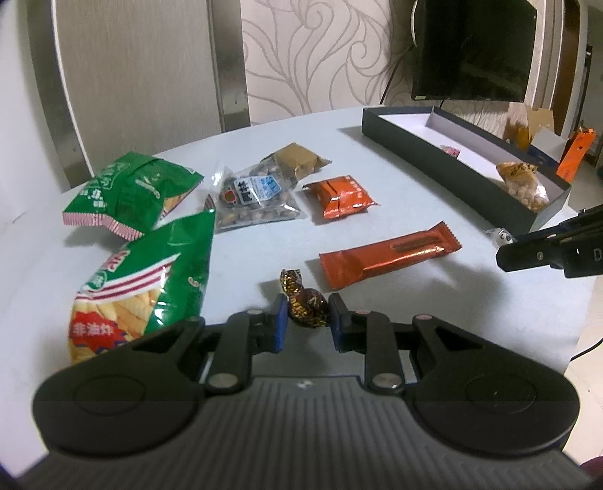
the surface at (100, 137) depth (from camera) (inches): 15.4
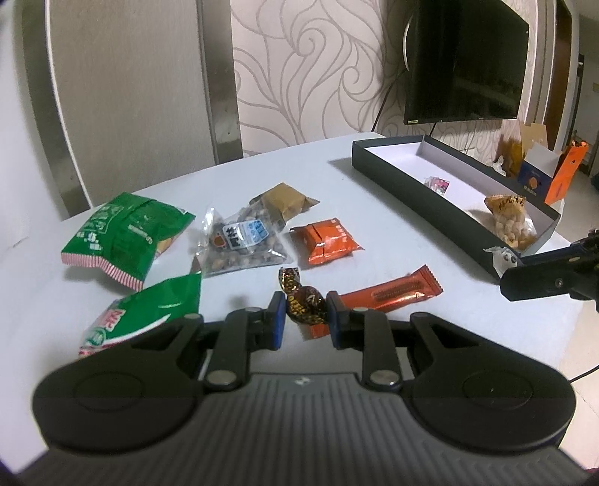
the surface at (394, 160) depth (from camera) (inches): 18.3
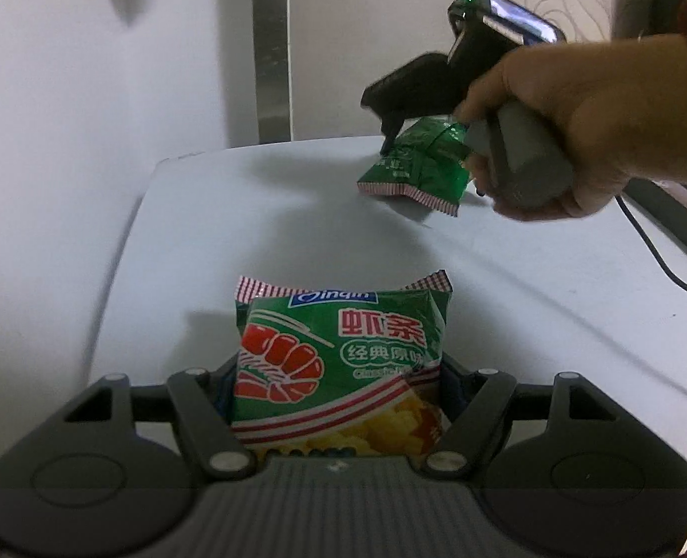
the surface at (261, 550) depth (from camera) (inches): 1.6
